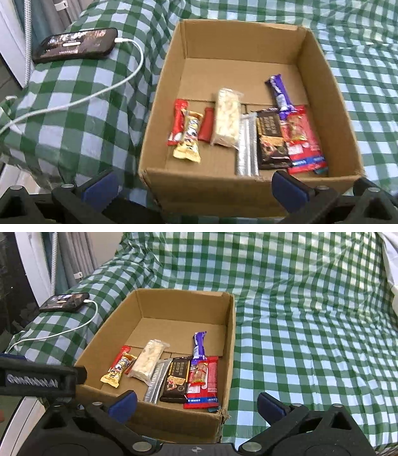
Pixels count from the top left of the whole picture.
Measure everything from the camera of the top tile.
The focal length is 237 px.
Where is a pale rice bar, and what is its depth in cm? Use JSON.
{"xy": [226, 116], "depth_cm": 37.4}
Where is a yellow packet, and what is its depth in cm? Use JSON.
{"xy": [189, 139], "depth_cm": 34.8}
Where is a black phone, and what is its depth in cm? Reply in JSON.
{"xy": [76, 43], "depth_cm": 35.5}
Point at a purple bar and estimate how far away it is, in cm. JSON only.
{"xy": [279, 93], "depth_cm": 41.4}
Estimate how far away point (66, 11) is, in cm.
68.4
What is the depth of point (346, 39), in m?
0.592
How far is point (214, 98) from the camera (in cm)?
44.4
